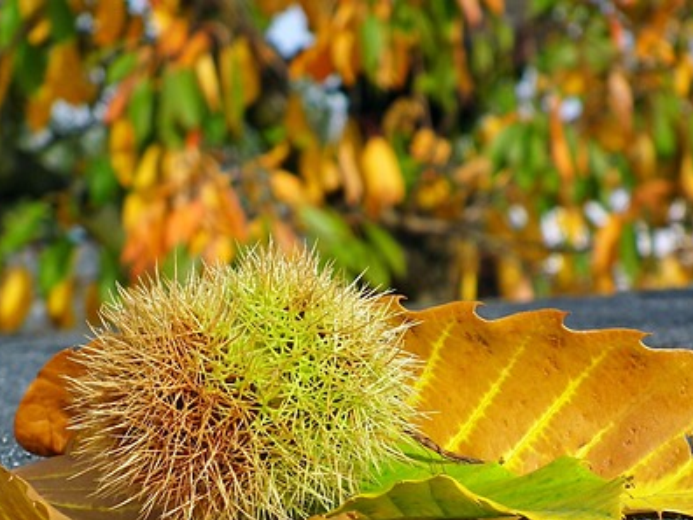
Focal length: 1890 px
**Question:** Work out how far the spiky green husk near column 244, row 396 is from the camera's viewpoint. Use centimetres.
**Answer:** Depth: 32.6 centimetres.

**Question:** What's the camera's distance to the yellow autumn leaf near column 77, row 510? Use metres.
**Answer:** It's roughly 0.349 metres from the lens.

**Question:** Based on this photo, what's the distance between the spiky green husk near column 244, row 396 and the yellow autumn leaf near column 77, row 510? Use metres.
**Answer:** roughly 0.044 metres

